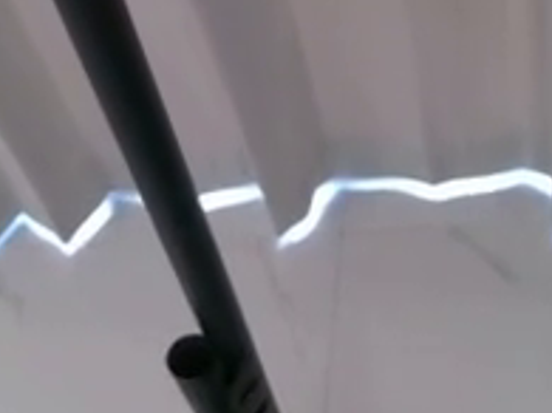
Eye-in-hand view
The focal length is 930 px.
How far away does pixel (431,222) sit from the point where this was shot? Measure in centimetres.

Somewhere near 139.3 centimetres.

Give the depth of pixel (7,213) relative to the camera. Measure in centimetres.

It's 152.8 centimetres away.

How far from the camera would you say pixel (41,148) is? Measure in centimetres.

139.9 centimetres from the camera.

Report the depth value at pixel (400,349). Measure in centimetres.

It's 126.9 centimetres away.

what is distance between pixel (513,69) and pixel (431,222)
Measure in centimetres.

It's about 26.1 centimetres.

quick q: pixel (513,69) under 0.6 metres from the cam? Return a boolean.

False

